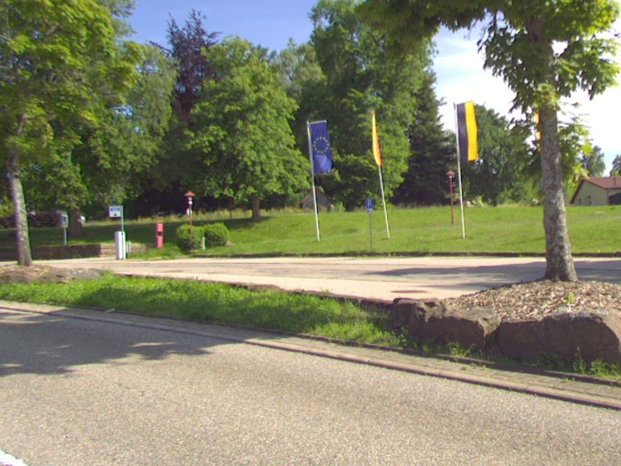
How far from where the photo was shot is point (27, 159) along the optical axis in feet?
62.9

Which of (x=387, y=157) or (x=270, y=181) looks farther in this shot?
(x=387, y=157)

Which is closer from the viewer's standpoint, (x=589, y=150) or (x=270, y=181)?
(x=589, y=150)

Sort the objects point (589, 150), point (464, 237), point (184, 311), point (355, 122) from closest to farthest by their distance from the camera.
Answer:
point (589, 150)
point (184, 311)
point (464, 237)
point (355, 122)

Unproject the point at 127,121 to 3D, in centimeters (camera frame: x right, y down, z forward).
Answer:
(-1361, -826, 5441)

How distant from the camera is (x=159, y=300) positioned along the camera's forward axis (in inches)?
494

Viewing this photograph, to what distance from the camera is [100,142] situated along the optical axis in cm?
4730

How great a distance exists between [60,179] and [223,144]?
34.9ft

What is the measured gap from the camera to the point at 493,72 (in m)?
8.70

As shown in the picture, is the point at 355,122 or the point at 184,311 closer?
the point at 184,311

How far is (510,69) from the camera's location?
8.40m

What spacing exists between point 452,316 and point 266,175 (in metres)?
44.0

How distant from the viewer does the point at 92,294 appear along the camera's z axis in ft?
44.8

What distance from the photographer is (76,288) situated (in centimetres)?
1637

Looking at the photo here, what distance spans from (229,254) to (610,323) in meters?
36.6

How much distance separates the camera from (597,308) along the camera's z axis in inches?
266

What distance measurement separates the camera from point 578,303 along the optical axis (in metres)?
7.02

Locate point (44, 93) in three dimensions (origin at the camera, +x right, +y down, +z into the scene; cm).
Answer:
(-629, -327, 1755)

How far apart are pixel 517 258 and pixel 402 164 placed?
4916 centimetres

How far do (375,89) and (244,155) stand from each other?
24190 millimetres

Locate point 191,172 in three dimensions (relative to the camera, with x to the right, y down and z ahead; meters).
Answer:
(-8.32, -4.24, 50.81)

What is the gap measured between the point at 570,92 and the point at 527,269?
48.4ft

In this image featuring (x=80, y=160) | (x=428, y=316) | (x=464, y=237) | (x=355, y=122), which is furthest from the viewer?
(x=355, y=122)
